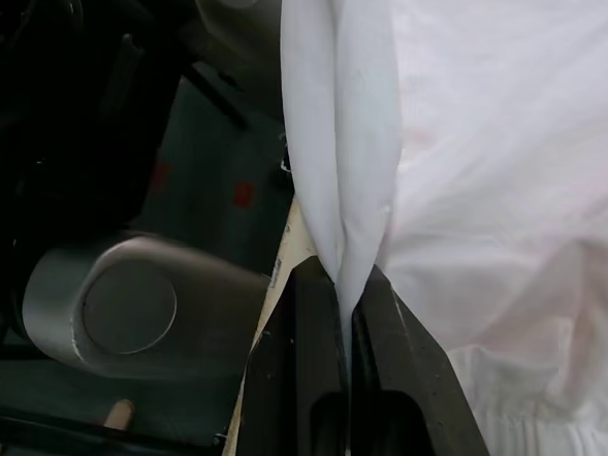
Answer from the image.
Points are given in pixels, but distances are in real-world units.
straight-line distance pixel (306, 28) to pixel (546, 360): 10 cm.
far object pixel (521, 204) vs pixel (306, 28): Pixel (521, 204).
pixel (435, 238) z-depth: 10 cm.
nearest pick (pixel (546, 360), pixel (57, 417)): Pixel (546, 360).
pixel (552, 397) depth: 10 cm.
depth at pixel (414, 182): 10 cm.
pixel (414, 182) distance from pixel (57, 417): 108 cm.
